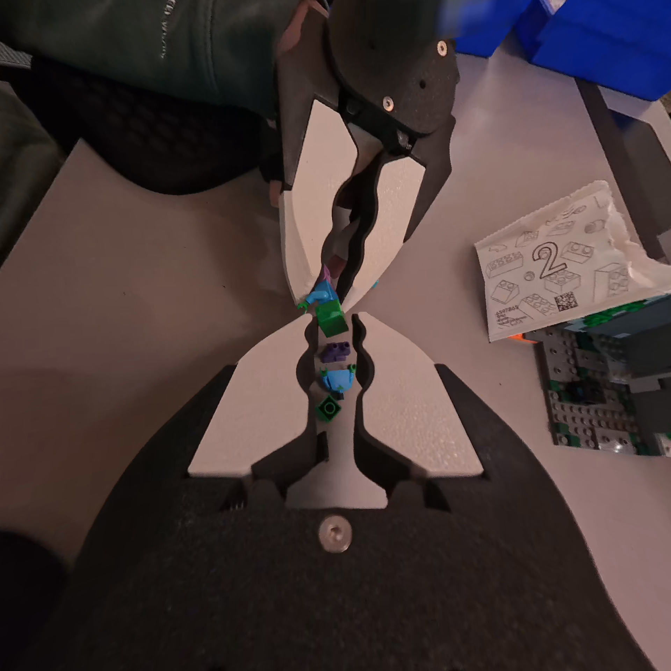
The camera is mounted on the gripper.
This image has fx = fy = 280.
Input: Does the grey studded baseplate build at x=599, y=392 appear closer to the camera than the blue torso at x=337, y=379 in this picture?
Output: No.
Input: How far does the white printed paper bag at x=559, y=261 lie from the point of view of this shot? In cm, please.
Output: 19.4
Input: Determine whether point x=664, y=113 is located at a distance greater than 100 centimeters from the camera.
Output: No.
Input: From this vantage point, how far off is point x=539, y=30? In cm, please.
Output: 40.0
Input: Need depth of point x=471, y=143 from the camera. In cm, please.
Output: 32.1
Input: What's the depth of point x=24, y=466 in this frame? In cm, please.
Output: 13.6
